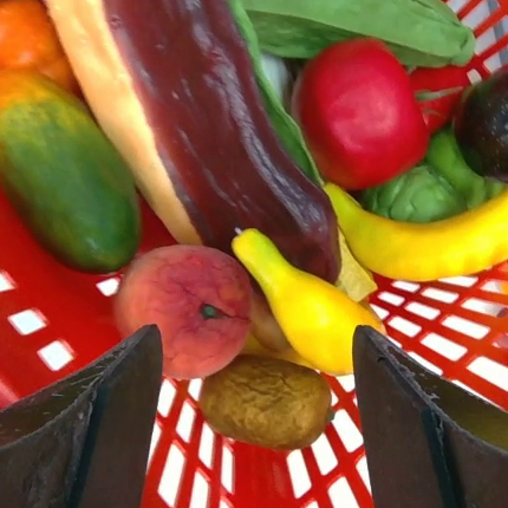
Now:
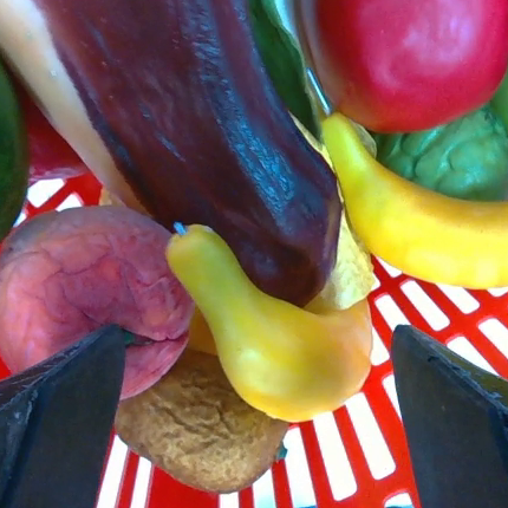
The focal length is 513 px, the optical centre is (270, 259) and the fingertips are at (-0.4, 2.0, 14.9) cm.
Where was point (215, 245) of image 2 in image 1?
[261, 237]
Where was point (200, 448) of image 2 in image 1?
[271, 405]
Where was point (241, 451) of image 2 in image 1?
[302, 403]
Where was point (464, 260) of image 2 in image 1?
[435, 257]
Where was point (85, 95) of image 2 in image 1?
[172, 174]
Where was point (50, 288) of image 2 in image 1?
[161, 273]
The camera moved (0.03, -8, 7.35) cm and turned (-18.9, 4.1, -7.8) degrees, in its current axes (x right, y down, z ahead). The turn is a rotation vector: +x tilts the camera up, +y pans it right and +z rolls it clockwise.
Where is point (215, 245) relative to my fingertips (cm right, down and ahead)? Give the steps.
Match in image 1: (261, 237)
Lens distortion: small
With the camera's turn undone = (261, 237) rotated by (18.9, -4.1, 7.8) degrees = (237, 55)
Shift in y = 55 - 245 = -190 px
Pixels from centre = 55 - 259 = -204 px
Depth = (focal length × move down - pixels from centre × move ahead) / shift = (513 × (-8) - (-204) × 7.35) / (-190) = (-4104 - (-1499.4)) / (-190) = -2604.6 / (-190) = 13.7 cm
Right of the camera = (x - centre x) × depth / focal length = (215 - 270) × 13.7 / 513 = -1.5 cm
Down from the camera = (y - centre y) × depth / focal length = (245 - 259) × 13.7 / 513 = -0.4 cm
Offset = (right, down, depth) - fingertips = (-1.5, -0.4, 13.7) - (-0.4, 2.0, 14.9) = (-1.1, -2.4, -1.2) cm
Between the fingers? no
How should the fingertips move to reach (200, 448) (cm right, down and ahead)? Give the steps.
Match in image 1: (271, 405)
Lens distortion: small
With the camera's turn undone = (271, 405) rotated by (18.9, -4.1, 7.8) degrees = (227, 229)
Shift in y = 229 - 448 = -219 px
Pixels from centre = 229 - 259 = -30 px
Depth = (focal length × move down - pixels from centre × move ahead) / shift = (513 × (-8) - (-30) × 7.35) / (-219) = (-4104 - (-220.5)) / (-219) = -3883.5 / (-219) = 17.7 cm
Right of the camera = (x - centre x) × depth / focal length = (200 - 270) × 17.7 / 513 = -2.4 cm
Down from the camera = (y - centre y) × depth / focal length = (448 - 259) × 17.7 / 513 = 6.5 cm
Offset = (right, down, depth) - fingertips = (-2.4, 6.5, 17.7) - (-0.4, 2.0, 14.9) = (-2.0, 4.5, 2.8) cm
Between the fingers? no
